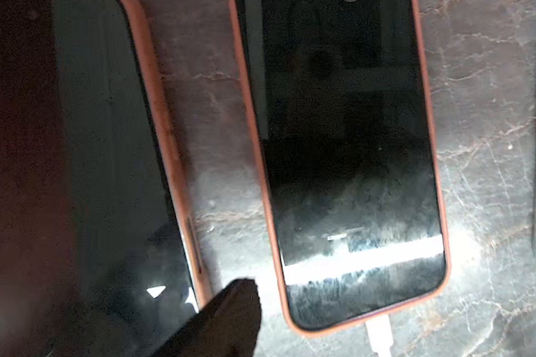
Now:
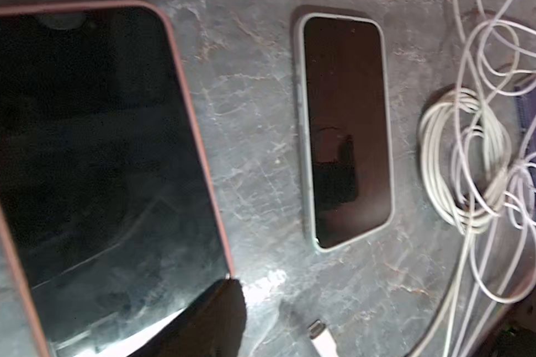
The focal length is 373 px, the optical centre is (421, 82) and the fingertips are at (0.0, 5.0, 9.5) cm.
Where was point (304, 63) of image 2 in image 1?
out of view
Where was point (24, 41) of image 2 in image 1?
out of view
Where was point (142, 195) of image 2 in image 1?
[371, 157]
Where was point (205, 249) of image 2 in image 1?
[424, 230]
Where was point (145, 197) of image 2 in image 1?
[373, 160]
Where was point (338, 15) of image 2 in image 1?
out of view
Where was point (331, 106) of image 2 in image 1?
out of view
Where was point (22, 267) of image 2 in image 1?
[270, 200]
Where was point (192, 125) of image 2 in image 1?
[425, 88]
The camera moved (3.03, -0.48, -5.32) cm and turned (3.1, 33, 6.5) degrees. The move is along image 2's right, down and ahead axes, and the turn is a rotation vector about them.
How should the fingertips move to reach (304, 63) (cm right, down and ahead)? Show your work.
In image 1: out of view, so can't triangulate
Depth by eye ≈ 24.6 cm
Right of the camera = (x - centre x) * depth / focal length = (304 - 421) * 24.6 / 373 = -7.7 cm
Down from the camera = (y - centre y) * depth / focal length = (63 - 82) * 24.6 / 373 = -1.3 cm
From the fingertips = (right, down, depth) - fingertips = (-7.7, -1.3, 24.6) - (0.0, 5.0, 9.5) = (-7.7, -6.3, 15.1) cm
Between the fingers? no
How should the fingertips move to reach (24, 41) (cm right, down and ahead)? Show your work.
In image 1: out of view, so can't triangulate
Depth by eye ≈ 15.1 cm
Right of the camera = (x - centre x) * depth / focal length = (24 - 421) * 15.1 / 373 = -16.1 cm
Down from the camera = (y - centre y) * depth / focal length = (41 - 82) * 15.1 / 373 = -1.7 cm
From the fingertips = (right, down, depth) - fingertips = (-16.1, -1.7, 15.1) - (0.0, 5.0, 9.5) = (-16.1, -6.7, 5.6) cm
Between the fingers? no
